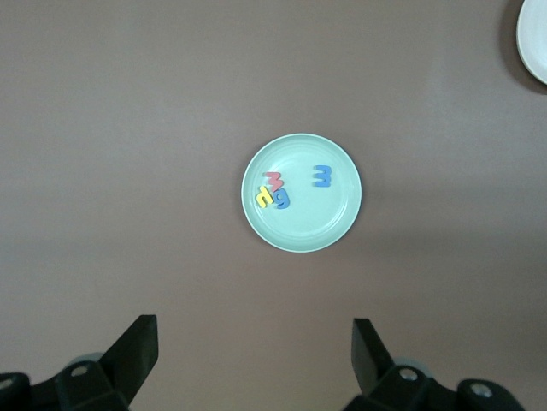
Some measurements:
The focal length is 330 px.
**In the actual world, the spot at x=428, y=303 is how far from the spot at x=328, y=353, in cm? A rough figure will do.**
21 cm or so.

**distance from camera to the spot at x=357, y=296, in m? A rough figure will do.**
0.60 m.

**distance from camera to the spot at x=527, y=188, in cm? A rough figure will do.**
About 57 cm.

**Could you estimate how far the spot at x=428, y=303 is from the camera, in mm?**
Its depth is about 601 mm.

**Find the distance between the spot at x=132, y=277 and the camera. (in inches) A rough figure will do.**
The depth is 24 in.

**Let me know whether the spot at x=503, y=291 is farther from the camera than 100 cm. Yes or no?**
no

